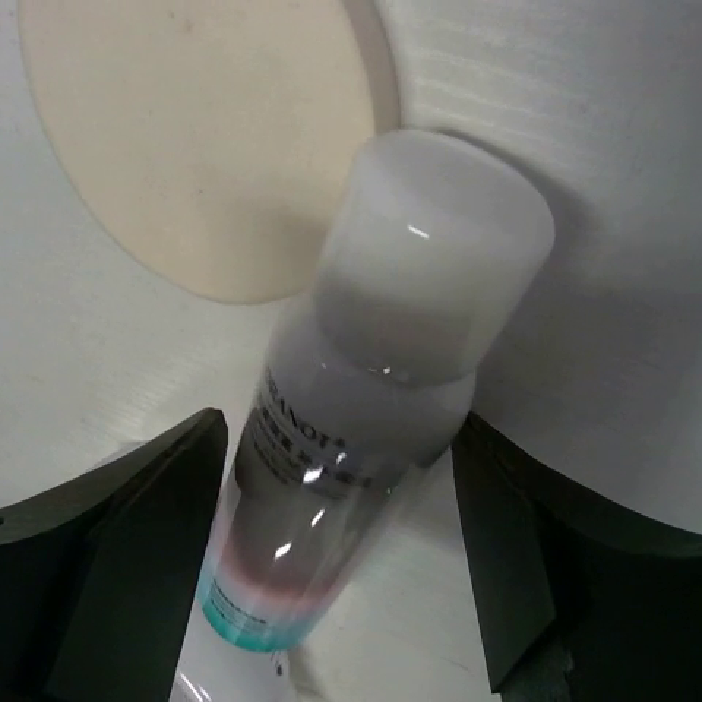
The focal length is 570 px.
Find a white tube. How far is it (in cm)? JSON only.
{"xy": [392, 338], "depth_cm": 10.1}
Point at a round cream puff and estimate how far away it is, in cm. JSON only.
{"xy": [195, 132], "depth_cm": 12.0}
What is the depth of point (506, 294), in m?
0.098
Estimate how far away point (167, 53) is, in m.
0.113
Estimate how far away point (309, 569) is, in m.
0.138
